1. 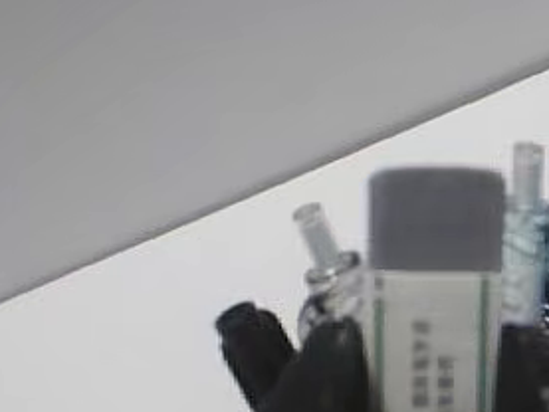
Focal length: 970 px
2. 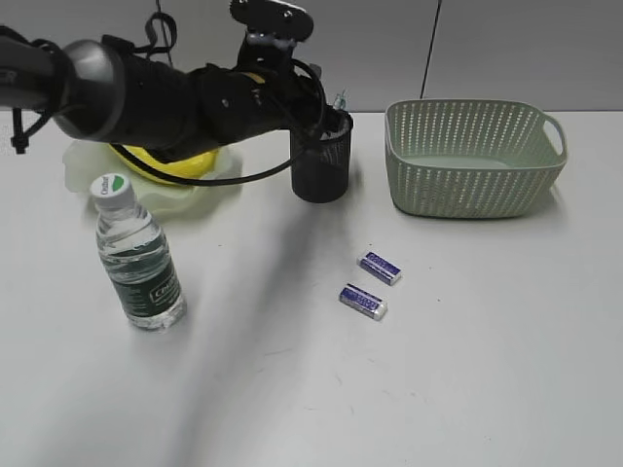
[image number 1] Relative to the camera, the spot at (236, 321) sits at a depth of 174 millimeters.
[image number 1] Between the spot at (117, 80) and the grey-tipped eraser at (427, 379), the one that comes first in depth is the grey-tipped eraser at (427, 379).
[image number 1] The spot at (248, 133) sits 348 millimeters from the camera.
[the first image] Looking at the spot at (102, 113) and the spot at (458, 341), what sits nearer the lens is the spot at (458, 341).
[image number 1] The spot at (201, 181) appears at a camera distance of 354 millimeters.
